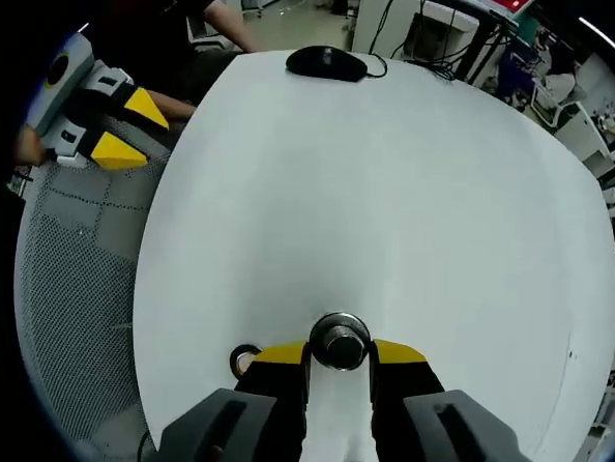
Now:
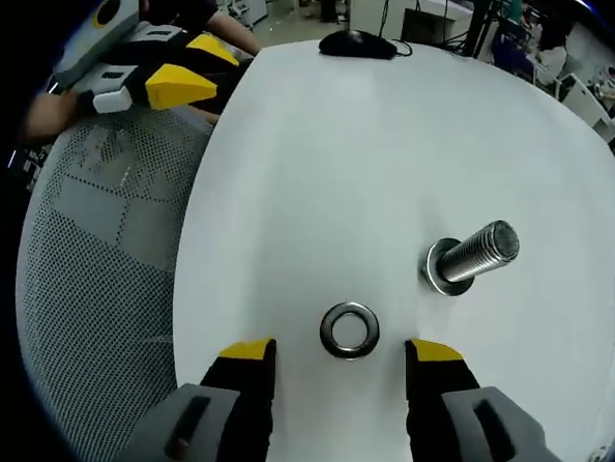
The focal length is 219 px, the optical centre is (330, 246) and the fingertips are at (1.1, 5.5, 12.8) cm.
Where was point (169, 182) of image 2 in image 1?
[136, 193]
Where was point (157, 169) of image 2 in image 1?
[125, 182]
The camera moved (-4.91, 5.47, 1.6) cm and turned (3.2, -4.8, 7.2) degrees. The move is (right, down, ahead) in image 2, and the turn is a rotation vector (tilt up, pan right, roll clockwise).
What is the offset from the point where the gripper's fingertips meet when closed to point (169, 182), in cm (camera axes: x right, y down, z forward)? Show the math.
In image 1: (136, 193)
Lens distortion: too large to triangulate
Depth ~ 16.3 cm
Right of the camera ~ -15.7 cm
Down from the camera ~ -6.2 cm
Offset = (right, down, depth) - fingertips = (-15.7, -6.2, 16.3) - (1.1, 5.5, 12.8) = (-16.8, -11.7, 3.5) cm
Between the fingers? no
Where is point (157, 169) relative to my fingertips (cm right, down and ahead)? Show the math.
In image 1: (125, 182)
Lens distortion: too large to triangulate
Depth ~ 15.0 cm
Right of the camera ~ -16.5 cm
Down from the camera ~ -7.3 cm
Offset = (right, down, depth) - fingertips = (-16.5, -7.3, 15.0) - (1.1, 5.5, 12.8) = (-17.6, -12.8, 2.2) cm
Between the fingers? no
